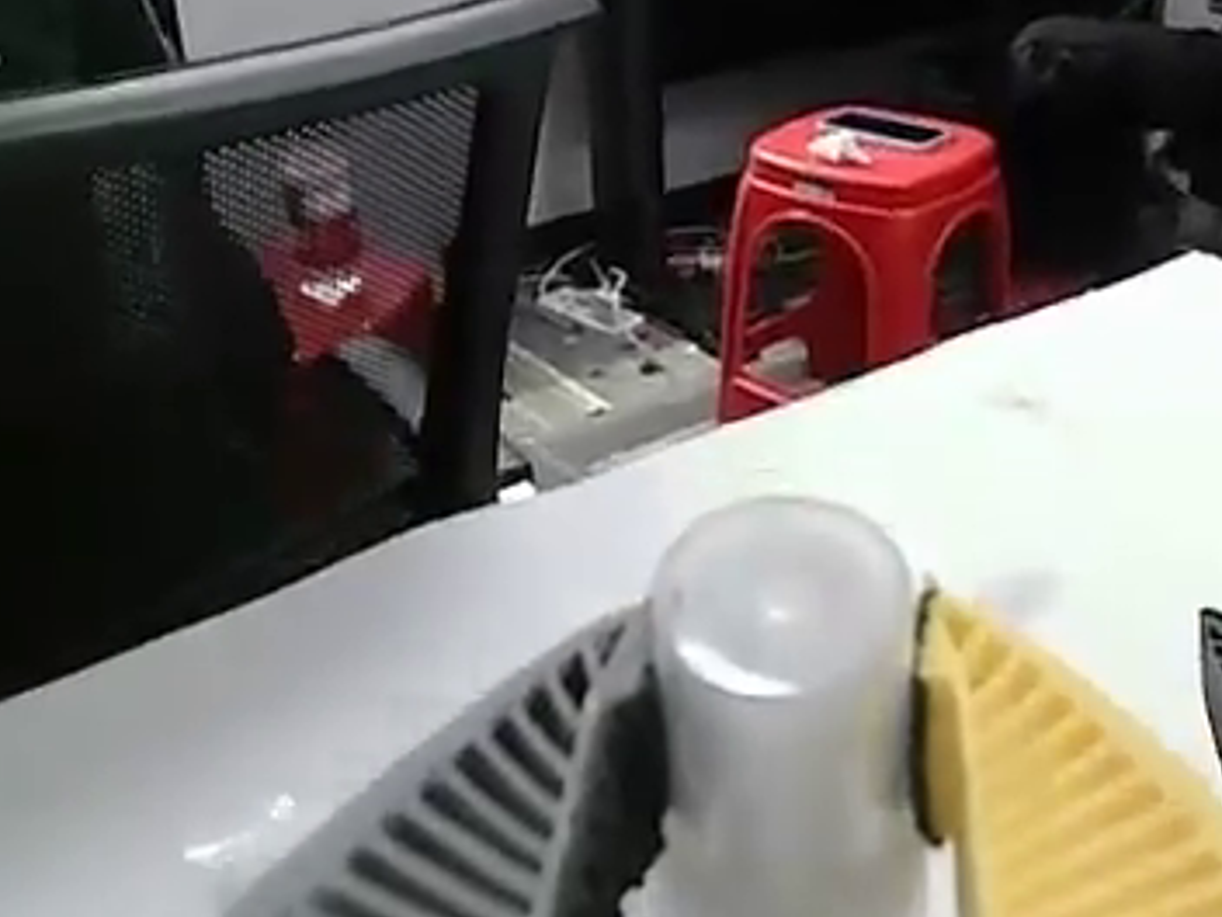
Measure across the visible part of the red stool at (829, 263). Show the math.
Physical span ≈ 36.0 cm
Edge pixels: (727, 263), (1008, 263)
Span in the image = 1008 − 727 = 281 px
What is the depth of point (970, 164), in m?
1.865
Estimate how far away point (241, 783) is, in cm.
46.1
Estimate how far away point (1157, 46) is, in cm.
190.7
